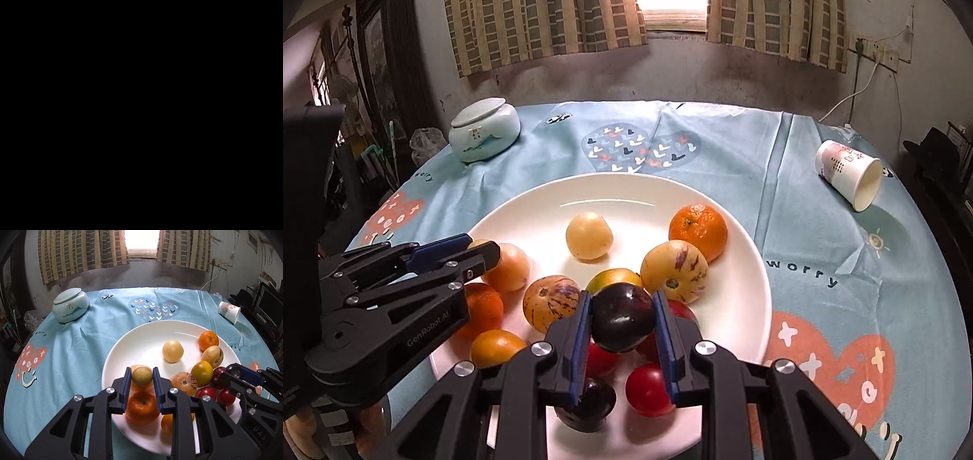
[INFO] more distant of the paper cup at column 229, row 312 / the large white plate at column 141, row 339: paper cup
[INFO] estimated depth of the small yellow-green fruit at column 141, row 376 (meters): 0.115
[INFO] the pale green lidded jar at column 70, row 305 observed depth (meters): 0.260
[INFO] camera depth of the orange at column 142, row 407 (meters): 0.107
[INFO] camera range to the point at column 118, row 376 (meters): 0.164
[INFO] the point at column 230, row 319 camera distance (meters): 0.290
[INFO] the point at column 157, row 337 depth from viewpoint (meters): 0.229
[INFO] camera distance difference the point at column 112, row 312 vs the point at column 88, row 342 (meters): 0.085
